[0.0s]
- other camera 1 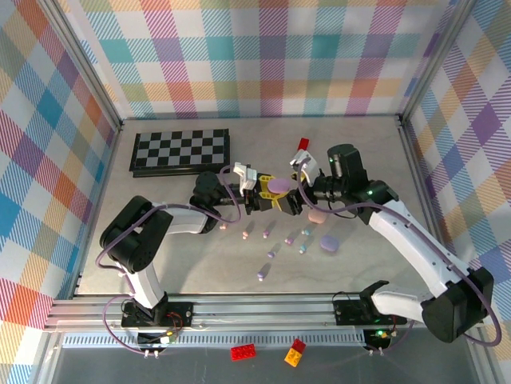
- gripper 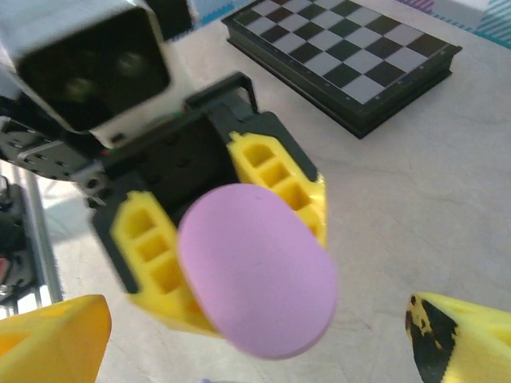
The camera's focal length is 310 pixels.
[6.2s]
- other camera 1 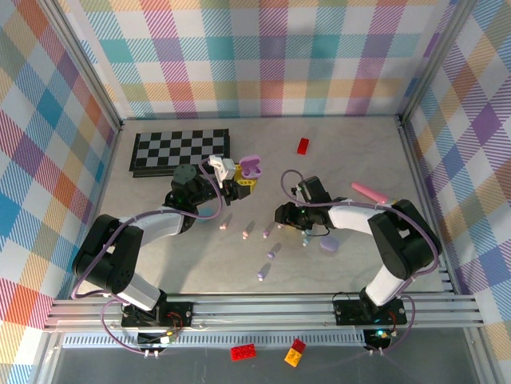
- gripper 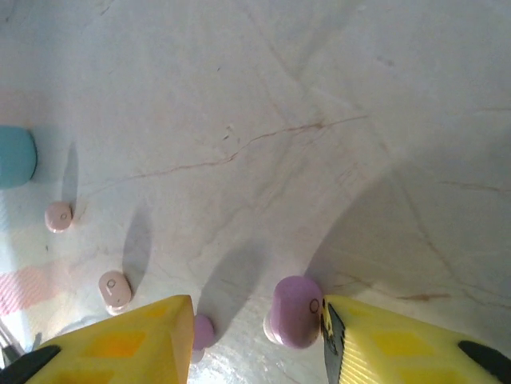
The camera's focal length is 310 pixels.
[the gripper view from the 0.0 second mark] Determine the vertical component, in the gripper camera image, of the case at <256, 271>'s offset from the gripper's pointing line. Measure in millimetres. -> Up 7 mm
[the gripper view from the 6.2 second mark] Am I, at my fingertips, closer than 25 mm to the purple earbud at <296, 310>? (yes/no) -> Yes
